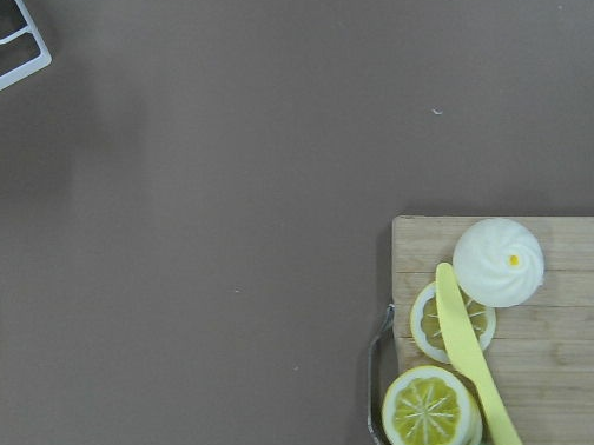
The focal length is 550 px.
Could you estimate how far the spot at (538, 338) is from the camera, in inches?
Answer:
14.9
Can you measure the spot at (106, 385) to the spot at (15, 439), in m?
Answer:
0.071
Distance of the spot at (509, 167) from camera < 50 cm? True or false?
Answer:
True.
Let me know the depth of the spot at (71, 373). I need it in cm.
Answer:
39.5
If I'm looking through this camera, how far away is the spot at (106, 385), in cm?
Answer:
39.3
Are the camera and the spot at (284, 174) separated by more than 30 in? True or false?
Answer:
False.
